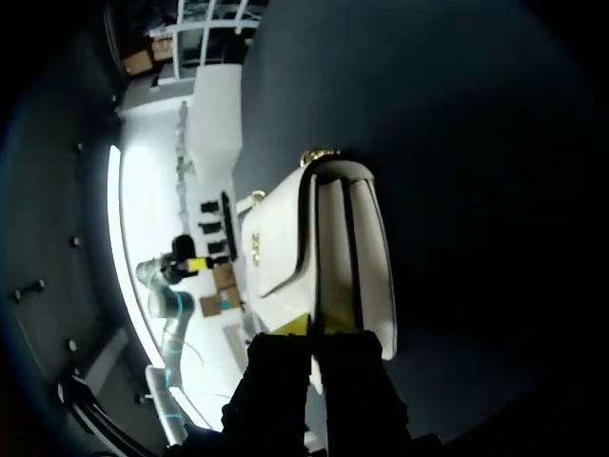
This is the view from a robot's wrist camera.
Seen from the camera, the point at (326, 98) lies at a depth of 138 mm.
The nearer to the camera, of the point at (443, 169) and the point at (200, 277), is the point at (443, 169).
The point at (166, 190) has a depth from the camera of 2270 mm.
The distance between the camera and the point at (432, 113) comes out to 70 mm.
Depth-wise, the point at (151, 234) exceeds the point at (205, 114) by 1781 mm.
